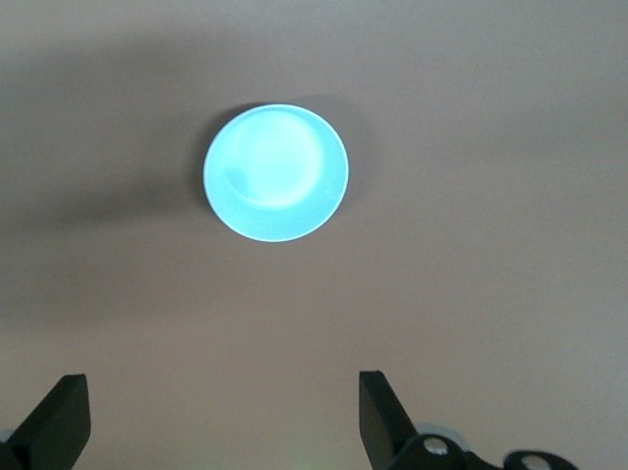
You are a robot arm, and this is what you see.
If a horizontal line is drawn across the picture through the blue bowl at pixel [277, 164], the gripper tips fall below it.
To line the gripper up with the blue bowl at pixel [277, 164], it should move 3.3 cm to the right and 7.4 cm up.
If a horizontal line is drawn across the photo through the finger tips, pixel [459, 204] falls above it.
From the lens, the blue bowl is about 41.0 cm away.
